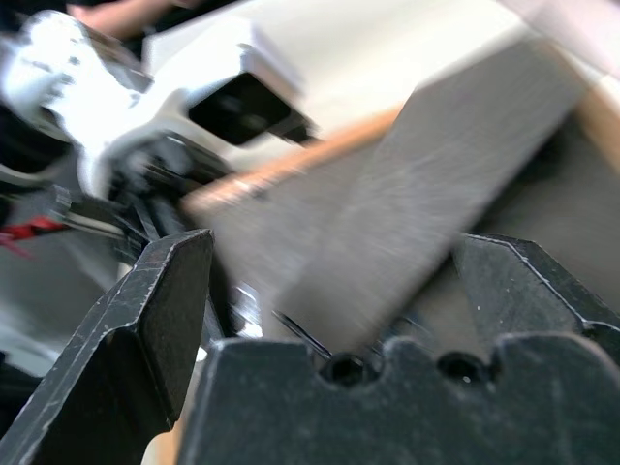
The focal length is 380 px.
For pixel (x=137, y=164) and pixel (x=558, y=285), whose distance to the camera is larger?
Pixel (x=137, y=164)
What's the depth to pixel (x=39, y=168)? (in meters) A rough figure will do.
0.25 metres
In this image, is pixel (x=67, y=72) over 0.48 metres away from the camera? Answer yes or no.
No
For the log: distance between pixel (x=15, y=149) and pixel (x=314, y=162)? (in meters) A rough figure will do.
0.21 metres
Check whether the distance from the camera to pixel (x=435, y=418) is below 0.1 metres. Answer yes or no.
Yes
What distance separates pixel (x=15, y=149) from the camera? (in meters) A rough figure will do.
0.24 metres
